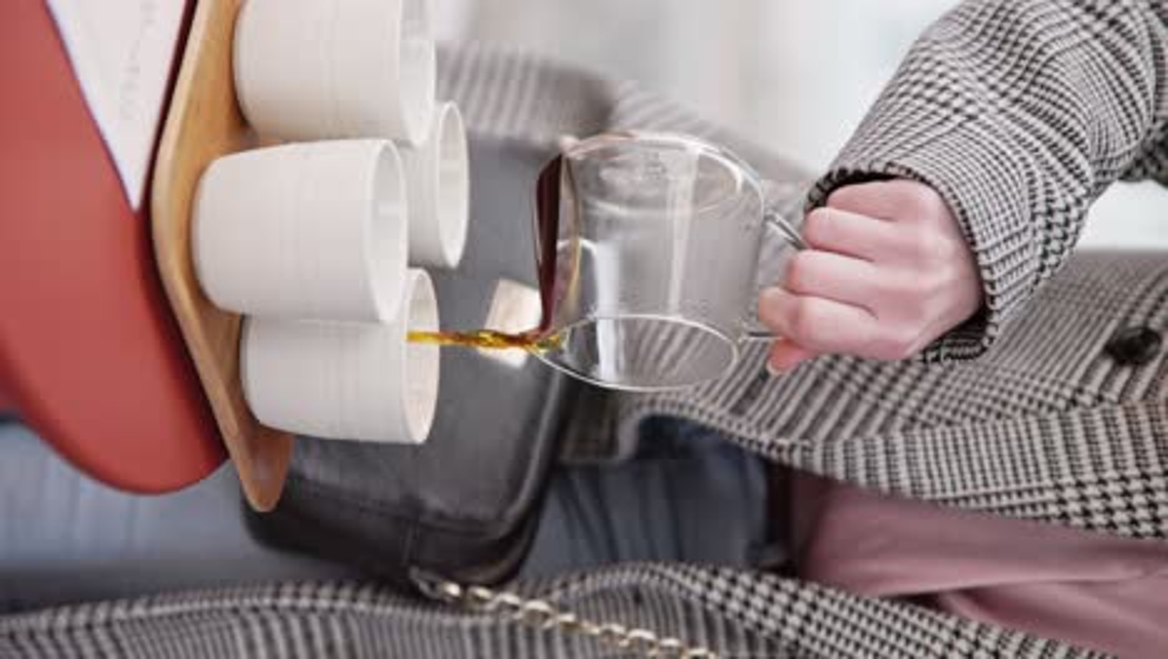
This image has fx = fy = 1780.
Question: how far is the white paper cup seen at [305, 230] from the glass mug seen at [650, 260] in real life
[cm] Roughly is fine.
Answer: Straight line: 19 cm.

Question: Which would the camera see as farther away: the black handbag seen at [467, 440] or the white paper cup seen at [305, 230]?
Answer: My answer is the black handbag.

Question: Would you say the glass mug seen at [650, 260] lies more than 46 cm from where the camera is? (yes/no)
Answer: yes

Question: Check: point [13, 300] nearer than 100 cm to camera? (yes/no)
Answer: yes

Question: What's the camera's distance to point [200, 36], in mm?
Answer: I'd estimate 692 mm.

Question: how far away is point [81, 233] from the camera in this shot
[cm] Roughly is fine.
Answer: Somewhere near 63 cm.

